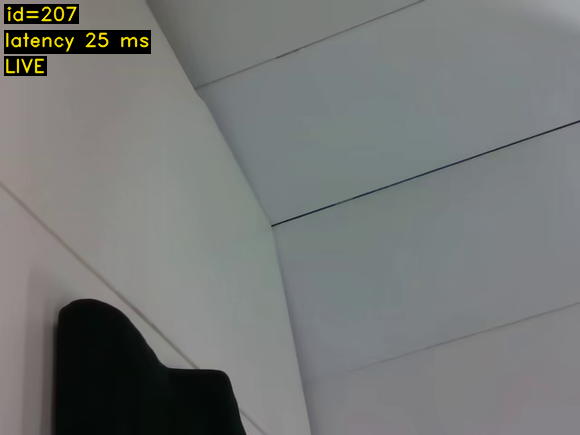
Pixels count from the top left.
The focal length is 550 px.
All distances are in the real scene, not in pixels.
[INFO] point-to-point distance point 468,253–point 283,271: 37.9cm
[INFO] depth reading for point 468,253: 105.7cm
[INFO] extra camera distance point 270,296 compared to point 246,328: 23.0cm
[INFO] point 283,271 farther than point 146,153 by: 56.7cm
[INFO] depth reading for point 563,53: 102.7cm
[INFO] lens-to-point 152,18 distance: 83.9cm
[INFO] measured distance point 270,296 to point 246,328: 23.3cm
